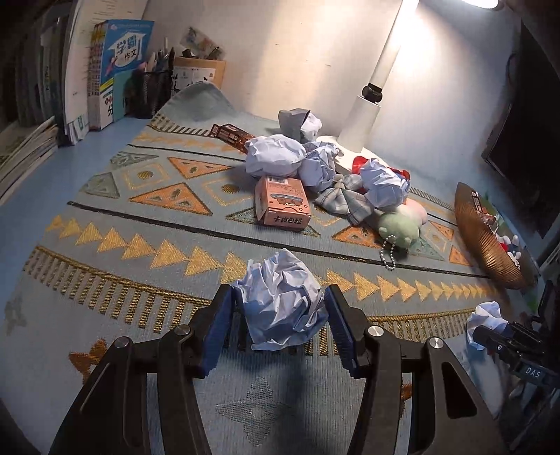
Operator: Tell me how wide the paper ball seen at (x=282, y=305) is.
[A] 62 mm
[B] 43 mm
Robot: B
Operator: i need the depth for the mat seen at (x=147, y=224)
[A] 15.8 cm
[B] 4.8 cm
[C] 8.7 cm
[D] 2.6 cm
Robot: A
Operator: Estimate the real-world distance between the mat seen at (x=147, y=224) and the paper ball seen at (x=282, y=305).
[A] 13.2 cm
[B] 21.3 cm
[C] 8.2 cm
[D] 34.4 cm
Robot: A
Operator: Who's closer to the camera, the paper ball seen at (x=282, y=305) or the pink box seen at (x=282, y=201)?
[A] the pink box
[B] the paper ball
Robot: B
